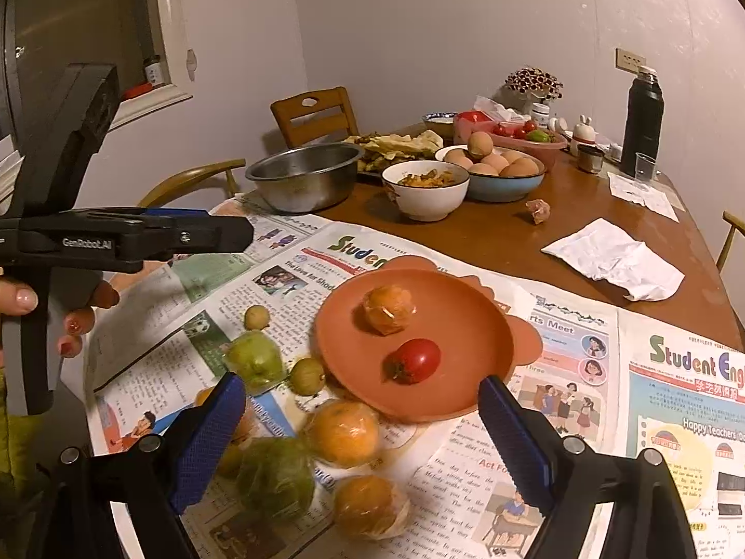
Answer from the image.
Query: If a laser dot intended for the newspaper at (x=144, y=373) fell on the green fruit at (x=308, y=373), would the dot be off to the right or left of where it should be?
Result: right
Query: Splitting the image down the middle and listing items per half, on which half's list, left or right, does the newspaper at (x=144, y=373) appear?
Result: left
